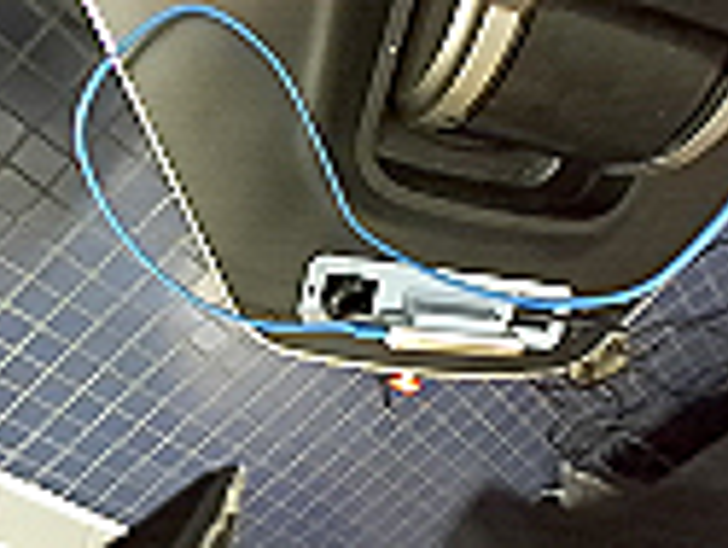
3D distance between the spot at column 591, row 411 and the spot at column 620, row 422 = 8.7 centimeters.
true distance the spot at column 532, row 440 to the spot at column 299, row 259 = 86.5 centimeters.
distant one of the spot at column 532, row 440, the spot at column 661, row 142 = The spot at column 532, row 440.
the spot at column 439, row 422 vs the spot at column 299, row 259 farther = The spot at column 439, row 422.
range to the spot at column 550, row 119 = 28.5 centimeters.
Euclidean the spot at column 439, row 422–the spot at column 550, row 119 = 75.1 centimeters.
